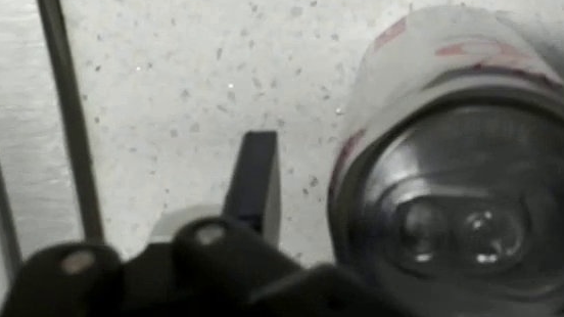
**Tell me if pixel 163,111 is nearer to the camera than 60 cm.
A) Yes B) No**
A)

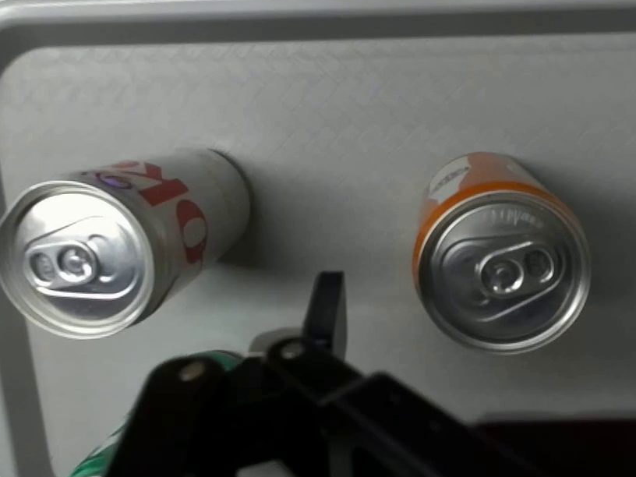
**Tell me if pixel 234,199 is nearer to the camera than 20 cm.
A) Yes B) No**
B)

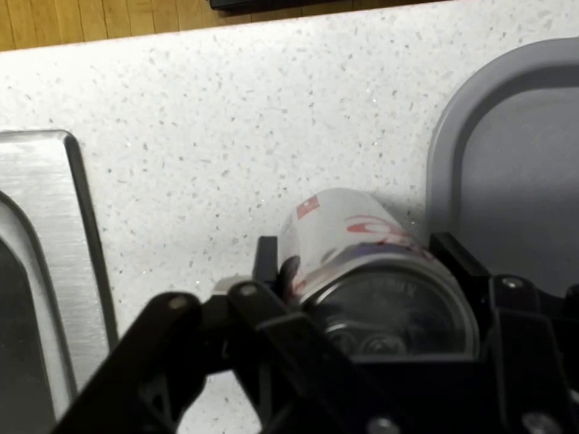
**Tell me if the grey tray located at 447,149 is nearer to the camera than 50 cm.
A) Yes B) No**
A)

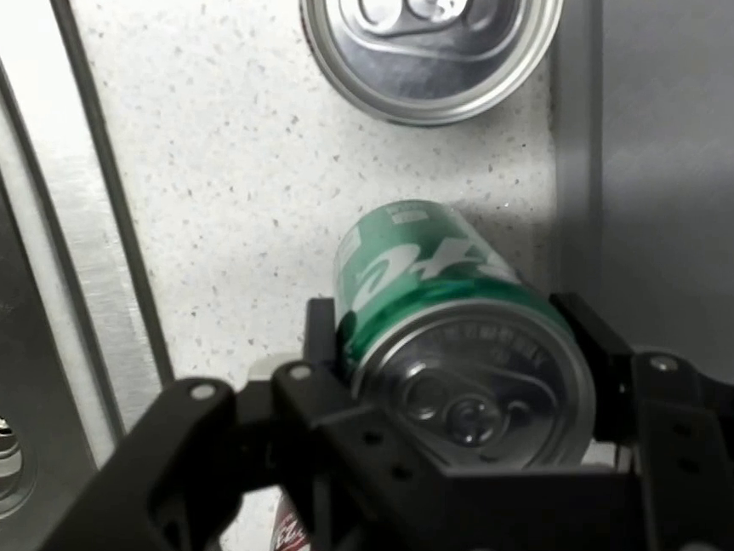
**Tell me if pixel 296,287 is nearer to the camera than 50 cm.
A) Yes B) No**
A)

